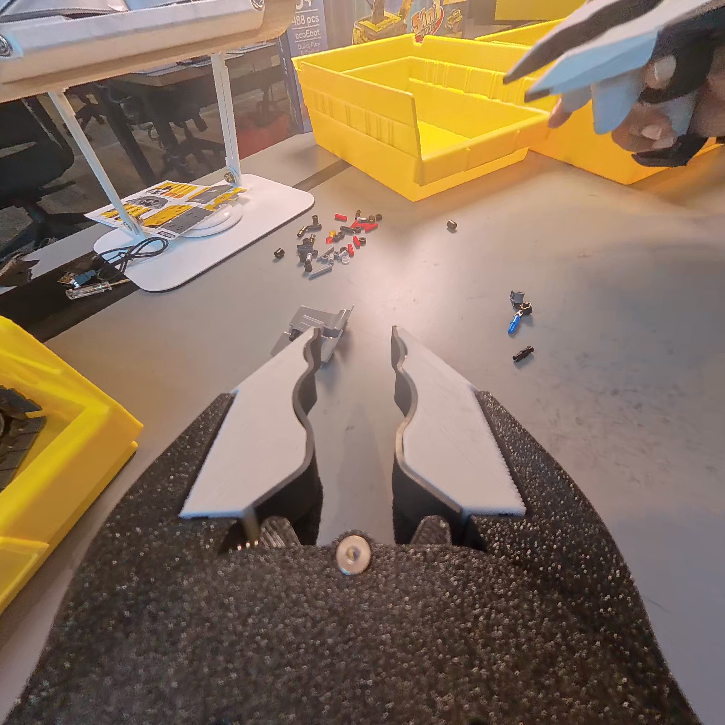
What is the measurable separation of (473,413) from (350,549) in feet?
0.17

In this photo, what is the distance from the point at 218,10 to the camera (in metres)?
0.24

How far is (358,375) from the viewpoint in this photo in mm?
220

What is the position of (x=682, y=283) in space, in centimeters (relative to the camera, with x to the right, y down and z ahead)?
(26.4, -6.5, 25.1)

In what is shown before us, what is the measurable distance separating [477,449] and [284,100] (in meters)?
2.35

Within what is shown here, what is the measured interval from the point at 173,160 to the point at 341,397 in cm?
203.6

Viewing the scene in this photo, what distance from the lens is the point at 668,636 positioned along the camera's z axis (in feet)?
0.42

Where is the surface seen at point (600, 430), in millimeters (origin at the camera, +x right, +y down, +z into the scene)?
(143, 41, 182)

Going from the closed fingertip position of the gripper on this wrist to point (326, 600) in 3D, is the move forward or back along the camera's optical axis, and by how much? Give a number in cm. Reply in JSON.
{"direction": "back", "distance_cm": 10.6}

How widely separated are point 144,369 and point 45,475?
11.5 cm

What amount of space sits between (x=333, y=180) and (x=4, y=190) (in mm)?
1688

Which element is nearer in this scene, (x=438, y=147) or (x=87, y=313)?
(x=87, y=313)

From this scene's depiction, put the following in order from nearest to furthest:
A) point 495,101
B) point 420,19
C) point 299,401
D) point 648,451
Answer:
point 299,401 → point 648,451 → point 495,101 → point 420,19

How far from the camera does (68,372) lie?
13.8 cm

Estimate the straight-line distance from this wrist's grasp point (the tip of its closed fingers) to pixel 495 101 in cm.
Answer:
45.9

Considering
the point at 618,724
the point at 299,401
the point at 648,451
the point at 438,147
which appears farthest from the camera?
the point at 438,147

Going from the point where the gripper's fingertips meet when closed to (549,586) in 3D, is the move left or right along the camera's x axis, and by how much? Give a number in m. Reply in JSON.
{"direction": "right", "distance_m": 0.032}

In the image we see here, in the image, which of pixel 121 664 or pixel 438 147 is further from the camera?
pixel 438 147

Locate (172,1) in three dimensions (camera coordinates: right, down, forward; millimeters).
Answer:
(-139, -265, 223)

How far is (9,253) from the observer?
1.56 meters

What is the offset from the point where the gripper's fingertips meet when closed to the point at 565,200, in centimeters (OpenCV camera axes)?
(22.9, -16.9, 19.1)

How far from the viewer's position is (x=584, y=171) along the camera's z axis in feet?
1.25

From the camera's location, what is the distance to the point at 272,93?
1.72m

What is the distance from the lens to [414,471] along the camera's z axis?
2.80 inches

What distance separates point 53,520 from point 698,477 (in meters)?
0.32

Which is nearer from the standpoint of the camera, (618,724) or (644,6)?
(618,724)

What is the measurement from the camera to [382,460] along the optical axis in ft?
0.59
